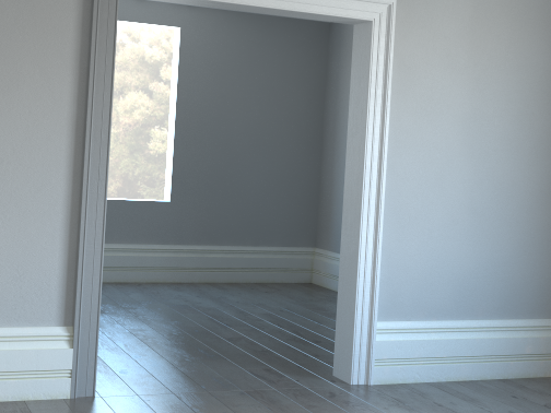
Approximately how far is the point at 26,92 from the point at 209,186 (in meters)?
4.70

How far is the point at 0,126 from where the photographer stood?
15.5 feet

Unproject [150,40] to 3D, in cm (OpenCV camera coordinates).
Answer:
(-149, -197, 1147)

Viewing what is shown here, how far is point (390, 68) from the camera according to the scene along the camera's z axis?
17.9ft

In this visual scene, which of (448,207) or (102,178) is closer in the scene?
(102,178)

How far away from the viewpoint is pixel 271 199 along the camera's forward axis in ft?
31.7

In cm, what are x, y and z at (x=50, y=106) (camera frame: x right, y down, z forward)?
(-111, -50, 480)

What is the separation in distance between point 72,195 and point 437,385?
7.79 ft

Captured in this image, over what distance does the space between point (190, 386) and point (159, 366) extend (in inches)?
19.0

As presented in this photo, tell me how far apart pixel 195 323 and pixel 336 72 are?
3.48 meters

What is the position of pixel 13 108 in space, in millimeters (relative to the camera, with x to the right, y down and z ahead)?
(-1279, -479, 4733)

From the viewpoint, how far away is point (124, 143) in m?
11.4

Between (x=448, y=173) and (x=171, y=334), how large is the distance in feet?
7.45

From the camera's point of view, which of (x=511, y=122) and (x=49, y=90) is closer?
(x=49, y=90)

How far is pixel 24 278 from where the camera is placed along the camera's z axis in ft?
15.8

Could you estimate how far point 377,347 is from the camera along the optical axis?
5568 mm

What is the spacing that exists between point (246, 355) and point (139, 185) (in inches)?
224

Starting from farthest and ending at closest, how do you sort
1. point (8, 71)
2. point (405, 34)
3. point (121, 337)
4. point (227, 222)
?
1. point (227, 222)
2. point (121, 337)
3. point (405, 34)
4. point (8, 71)

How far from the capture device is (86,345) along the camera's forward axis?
194 inches

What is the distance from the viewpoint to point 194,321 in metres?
7.26

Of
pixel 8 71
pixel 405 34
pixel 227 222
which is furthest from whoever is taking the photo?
pixel 227 222

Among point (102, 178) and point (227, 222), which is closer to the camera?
point (102, 178)

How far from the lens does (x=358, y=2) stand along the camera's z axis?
17.7 ft
